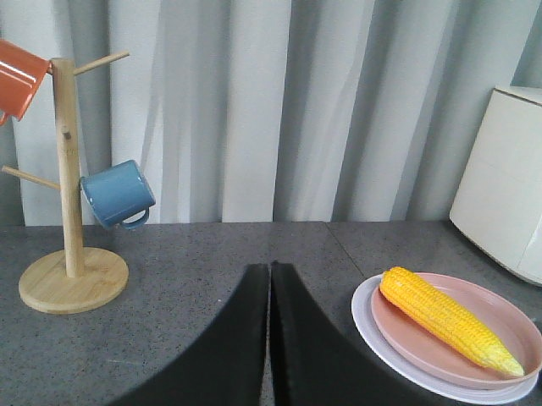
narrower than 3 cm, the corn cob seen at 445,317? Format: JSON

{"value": false}

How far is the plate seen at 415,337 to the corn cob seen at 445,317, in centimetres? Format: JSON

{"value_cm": 4.4}

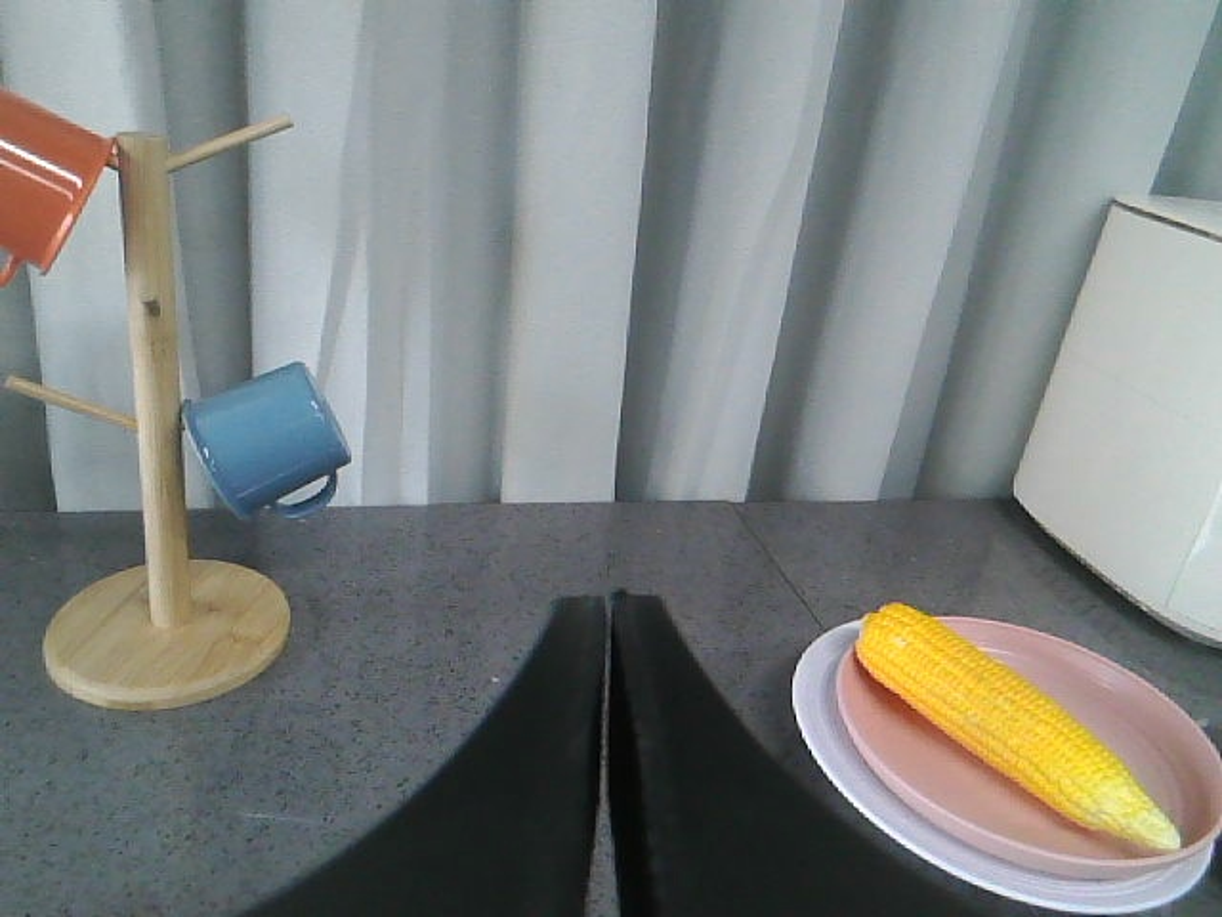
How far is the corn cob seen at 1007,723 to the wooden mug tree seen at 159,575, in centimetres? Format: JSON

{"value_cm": 47.2}

